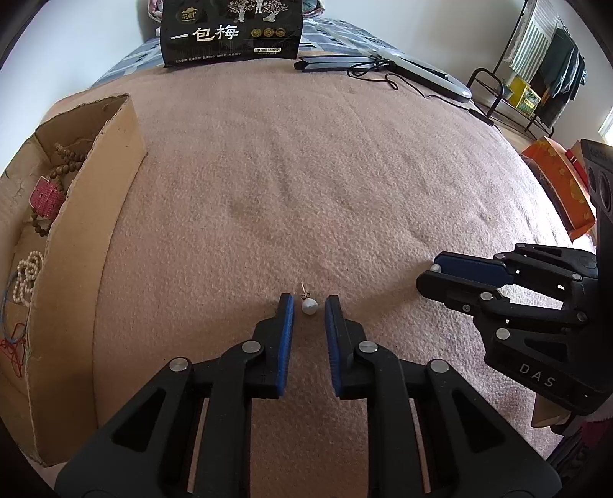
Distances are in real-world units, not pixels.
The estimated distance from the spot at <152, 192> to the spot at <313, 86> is 0.240 meters.
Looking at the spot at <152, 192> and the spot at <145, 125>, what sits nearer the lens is the spot at <152, 192>.
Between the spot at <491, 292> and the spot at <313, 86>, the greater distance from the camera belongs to the spot at <313, 86>.
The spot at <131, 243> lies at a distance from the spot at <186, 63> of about 0.332 meters.
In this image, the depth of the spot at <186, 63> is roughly 0.265 meters.
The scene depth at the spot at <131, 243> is 0.127 meters.
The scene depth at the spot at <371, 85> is 0.300 meters.
